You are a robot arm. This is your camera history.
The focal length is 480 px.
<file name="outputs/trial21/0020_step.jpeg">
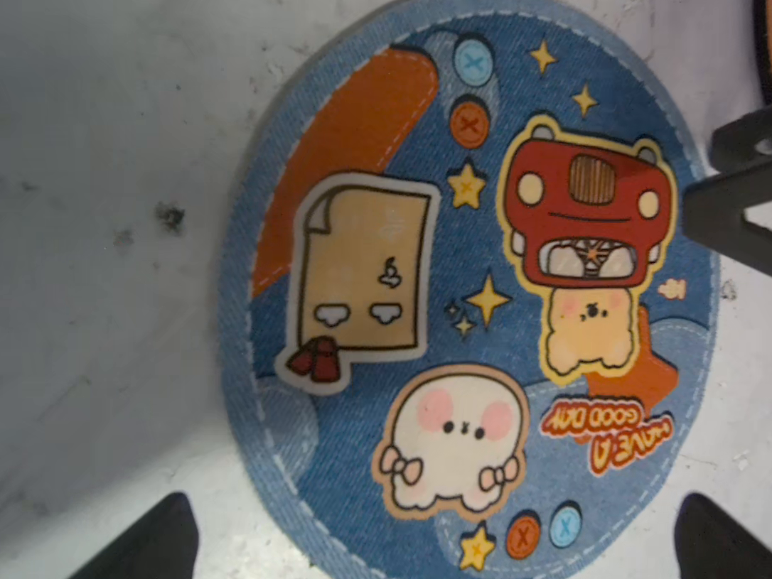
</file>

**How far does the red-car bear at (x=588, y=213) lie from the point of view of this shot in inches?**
6.4 inches

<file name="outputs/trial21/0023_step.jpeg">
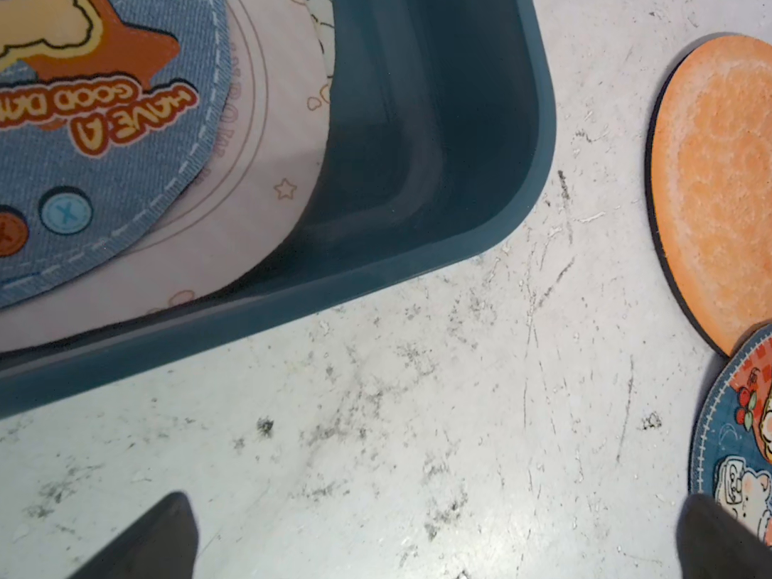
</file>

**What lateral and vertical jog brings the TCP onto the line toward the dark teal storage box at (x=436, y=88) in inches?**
0.2 inches left, 2.0 inches up

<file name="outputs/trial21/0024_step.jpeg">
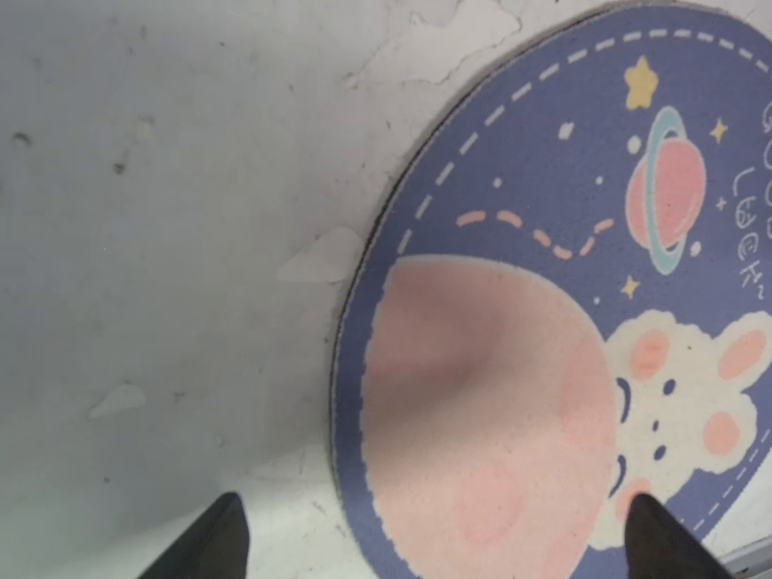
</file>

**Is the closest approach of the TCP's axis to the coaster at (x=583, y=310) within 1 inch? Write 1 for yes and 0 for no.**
0

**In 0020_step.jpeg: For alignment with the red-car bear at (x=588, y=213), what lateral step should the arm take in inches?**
1.9 inches right

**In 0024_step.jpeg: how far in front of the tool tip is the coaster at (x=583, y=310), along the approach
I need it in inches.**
2.0 inches

